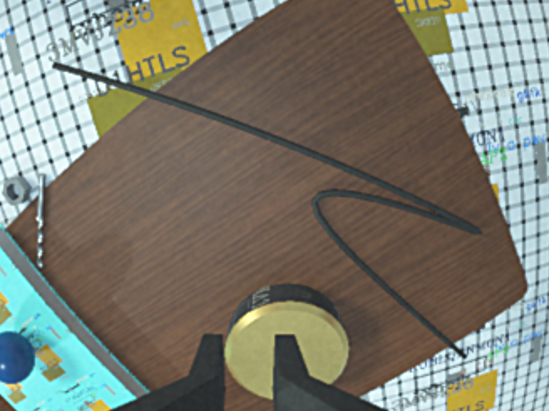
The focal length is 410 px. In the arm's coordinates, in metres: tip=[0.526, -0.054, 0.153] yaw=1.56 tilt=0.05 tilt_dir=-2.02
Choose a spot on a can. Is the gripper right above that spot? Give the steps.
Can: pixel (285, 316)
Spot straight below the gripper: (259, 205)
Error right in the picture ≈ 0.018 m
Error up in the picture ≈ -0.063 m
Picture right, in the arm's axes = (cos(yaw), sin(yaw)) = (cos(1.56), sin(1.56)) = (0.011, 1.000)
Picture up, in the arm's axes = (-sin(yaw), cos(yaw)) = (-1.000, 0.011)
Move = error right * picture right + error up * picture up = 0.018 * (0.011, 1.000) + (-0.063) * (-1.000, 0.011) = (0.063, 0.017) m
Target = tip + move = (0.526, -0.054) + (0.063, 0.017) = (0.589, -0.037) m
Length of the move = sqrt(0.063^2 + 0.017^2) = 0.065 m
Lined up (within 0.02 m)? 0.065 >= 0.02, so no
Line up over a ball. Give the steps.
Ball: pixel (10, 356)
Spot straight below the gripper: (259, 205)
Error right in the picture ≈ -0.182 m
Error up in the picture ≈ -0.101 m
Picture right, in the arm's axes = (cos(yaw), sin(yaw)) = (cos(1.56), sin(1.56)) = (0.011, 1.000)
Picture up, in the arm's axes = (-sin(yaw), cos(yaw)) = (-1.000, 0.011)
Move = error right * picture right + error up * picture up = -0.182 * (0.011, 1.000) + (-0.101) * (-1.000, 0.011) = (0.099, -0.183) m
Target = tip + move = (0.526, -0.054) + (0.099, -0.183) = (0.625, -0.237) m
Length of the move = sqrt(0.099^2 + (-0.183)^2) = 0.208 m
Already lined up (within 0.02 m)? 0.208 >= 0.02, so no
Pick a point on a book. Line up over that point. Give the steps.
Book: pixel (51, 326)
Spot straight below the gripper: (259, 205)
Error right in the picture ≈ -0.160 m
Error up in the picture ≈ -0.093 m
Picture right, in the arm's axes = (cos(yaw), sin(yaw)) = (cos(1.56), sin(1.56)) = (0.011, 1.000)
Picture up, in the arm's axes = (-sin(yaw), cos(yaw)) = (-1.000, 0.011)
Move = error right * picture right + error up * picture up = -0.160 * (0.011, 1.000) + (-0.093) * (-1.000, 0.011) = (0.091, -0.161) m
Target = tip + move = (0.526, -0.054) + (0.091, -0.161) = (0.617, -0.215) m
Length of the move = sqrt(0.091^2 + (-0.161)^2) = 0.185 m
Already lined up (within 0.02 m)? 0.185 >= 0.02, so no
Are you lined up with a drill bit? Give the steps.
Drill bit: pixel (41, 216)
Spot straight below the gripper: (259, 205)
Error right in the picture ≈ -0.159 m
Error up in the picture ≈ -0.008 m
Picture right, in the arm's axes = (cos(yaw), sin(yaw)) = (cos(1.56), sin(1.56)) = (0.011, 1.000)
Picture up, in the arm's axes = (-sin(yaw), cos(yaw)) = (-1.000, 0.011)
Move = error right * picture right + error up * picture up = -0.159 * (0.011, 1.000) + (-0.008) * (-1.000, 0.011) = (0.006, -0.159) m
Target = tip + move = (0.526, -0.054) + (0.006, -0.159) = (0.532, -0.213) m
Length of the move = sqrt(0.006^2 + (-0.159)^2) = 0.159 m
Lined up (within 0.02 m)? 0.159 >= 0.02, so no
